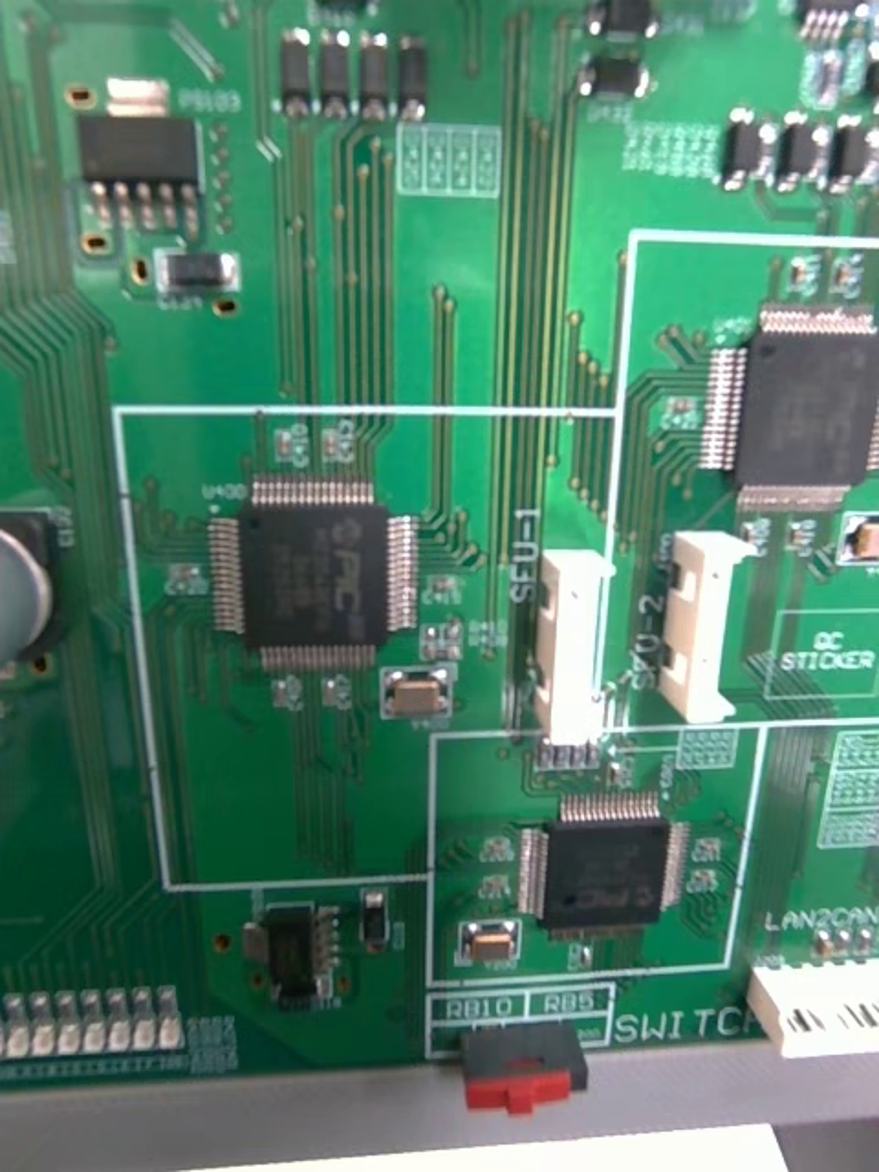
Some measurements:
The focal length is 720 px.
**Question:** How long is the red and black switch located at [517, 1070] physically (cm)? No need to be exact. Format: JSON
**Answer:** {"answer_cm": 1}

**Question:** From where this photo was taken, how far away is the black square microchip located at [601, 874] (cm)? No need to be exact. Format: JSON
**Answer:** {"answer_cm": 6}

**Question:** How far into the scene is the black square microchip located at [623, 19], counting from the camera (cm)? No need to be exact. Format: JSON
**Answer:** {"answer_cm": 4}

